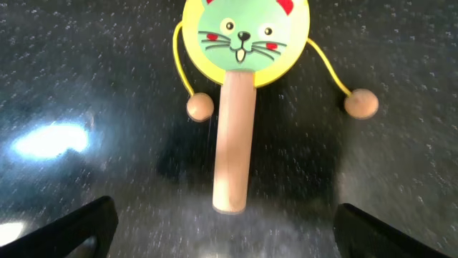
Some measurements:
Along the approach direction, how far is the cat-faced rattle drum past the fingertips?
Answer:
3.5 centimetres.
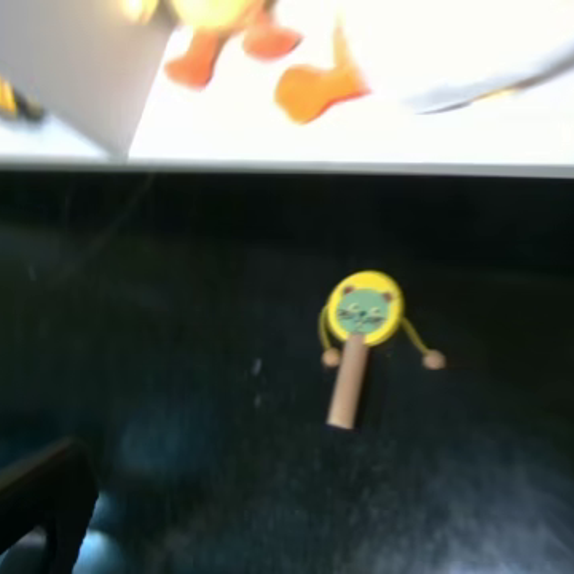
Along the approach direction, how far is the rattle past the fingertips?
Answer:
20.1 centimetres.
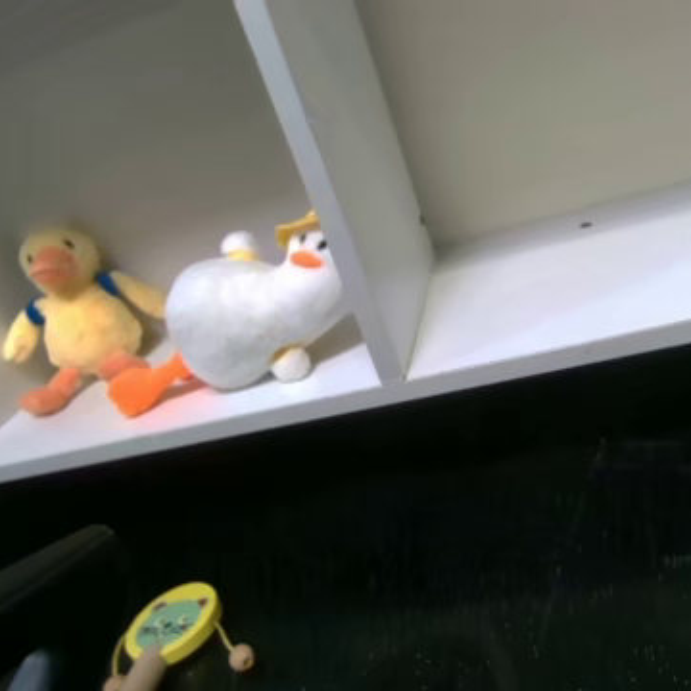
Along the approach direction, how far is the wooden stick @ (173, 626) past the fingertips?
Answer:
11.3 centimetres.
